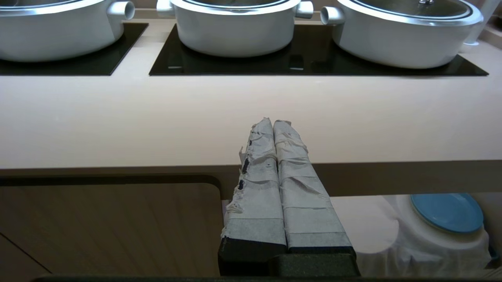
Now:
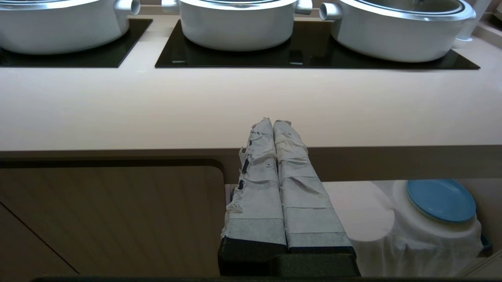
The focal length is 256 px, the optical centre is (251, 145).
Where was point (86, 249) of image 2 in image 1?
[78, 264]
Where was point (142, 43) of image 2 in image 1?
[136, 49]
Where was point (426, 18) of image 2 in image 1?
[432, 23]
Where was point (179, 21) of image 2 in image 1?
[175, 25]
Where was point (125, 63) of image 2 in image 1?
[118, 70]
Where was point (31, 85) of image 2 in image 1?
[19, 94]
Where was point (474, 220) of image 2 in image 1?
[481, 231]
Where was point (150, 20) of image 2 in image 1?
[146, 24]
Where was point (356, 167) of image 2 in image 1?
[360, 181]
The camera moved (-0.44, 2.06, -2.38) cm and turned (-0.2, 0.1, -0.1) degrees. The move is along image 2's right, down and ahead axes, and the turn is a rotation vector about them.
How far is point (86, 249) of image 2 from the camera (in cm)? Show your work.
Match in image 1: (78, 264)
Lens distortion: small
Corrected for the turn = (78, 264) rotated by (0.2, -0.1, 0.1) degrees = (77, 263)
Parallax in y = 263 - 249 = 14 px
Pixels from centre = 263 - 145 = 118 px
Depth = (focal length × move down - pixels from centre × move ahead) / parallax = (256 × 2.06 - 118 × (-2.38)) / 14 = (527.36 - (-280.84)) / 14 = 808.2 / 14 = 57.7 cm
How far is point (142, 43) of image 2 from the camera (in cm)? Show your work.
Match in image 1: (136, 49)
Lens distortion: small
Corrected for the turn = (136, 49) rotated by (0.2, -0.1, 0.1) degrees = (135, 48)
Parallax in x = 135 - 142 = -7 px, too small to triangulate
Depth ≈ 67.7 cm
